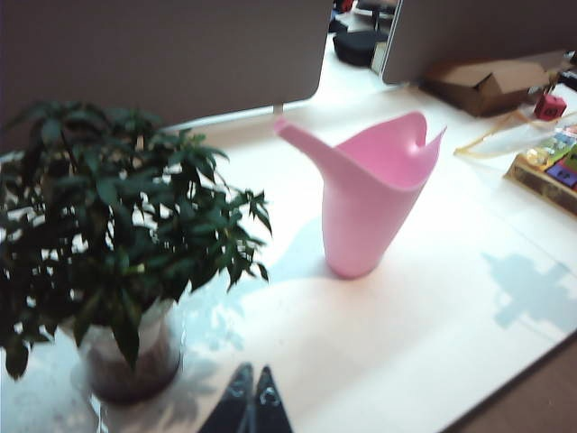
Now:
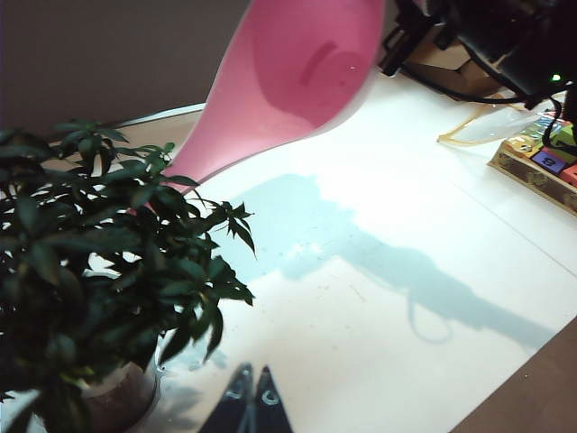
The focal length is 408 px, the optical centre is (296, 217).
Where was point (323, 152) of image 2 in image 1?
hidden
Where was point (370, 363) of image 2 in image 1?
[379, 351]
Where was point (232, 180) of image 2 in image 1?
[255, 183]
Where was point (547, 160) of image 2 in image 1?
[562, 173]
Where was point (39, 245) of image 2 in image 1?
[101, 181]
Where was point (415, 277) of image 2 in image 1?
[426, 276]
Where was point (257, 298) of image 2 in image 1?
[274, 287]
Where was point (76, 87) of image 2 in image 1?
[119, 95]
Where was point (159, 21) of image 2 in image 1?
[195, 37]
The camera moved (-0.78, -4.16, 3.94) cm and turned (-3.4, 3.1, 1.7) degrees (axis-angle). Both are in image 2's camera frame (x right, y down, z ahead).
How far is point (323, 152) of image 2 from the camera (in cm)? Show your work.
In image 1: hidden, so can't triangulate
Depth: about 80.2 cm
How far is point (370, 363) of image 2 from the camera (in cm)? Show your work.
In image 1: (379, 351)
Lens distortion: small
Corrected for the turn = (379, 351) rotated by (3.4, -3.1, -1.7) degrees = (358, 321)
Disparity in y = 321 - 363 = -42 px
Pixels from centre = 321 - 217 = 104 px
Depth = (focal length * move down - pixels from centre * move ahead) / disparity = (408 * (-4.16) - 104 * 3.94) / (-42) = (-1697.28 - 409.76) / (-42) = -2107.04 / (-42) = 50.2 cm
